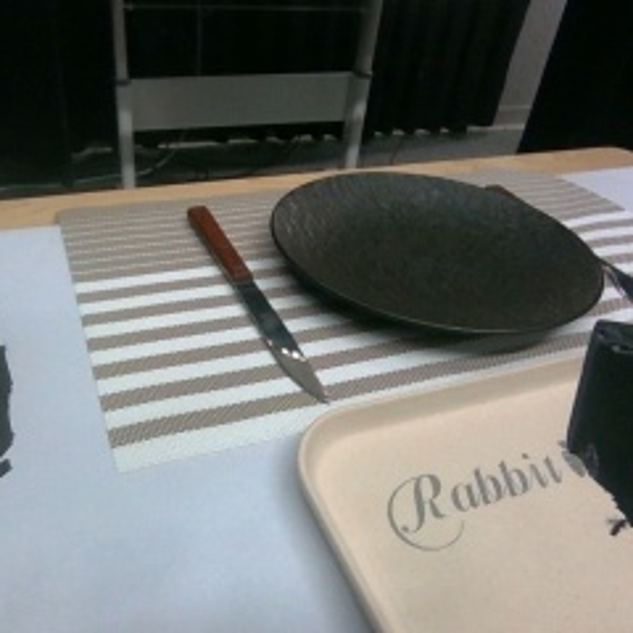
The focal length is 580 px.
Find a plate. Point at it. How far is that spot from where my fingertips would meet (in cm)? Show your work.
Where the fingertips would meet: at (283, 355), depth ~ 11.4 cm
Plate: at (423, 246), depth ~ 39.3 cm
Ahead = object depth - fingertip depth = 39.3 - 11.4 = 27.9 cm
Right of the fingertips ~ 12.0 cm
Down from the fingertips ~ -5.6 cm
Straight-line distance = sqrt(ahead**2 + right**2 + down**2) = sqrt(27.9**2 + 12.0**2 + (-5.6)**2) = 30.9 cm
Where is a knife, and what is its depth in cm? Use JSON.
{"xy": [278, 338], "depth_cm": 31.3}
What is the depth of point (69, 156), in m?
1.64
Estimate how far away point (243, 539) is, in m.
0.22
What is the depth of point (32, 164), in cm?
168.7
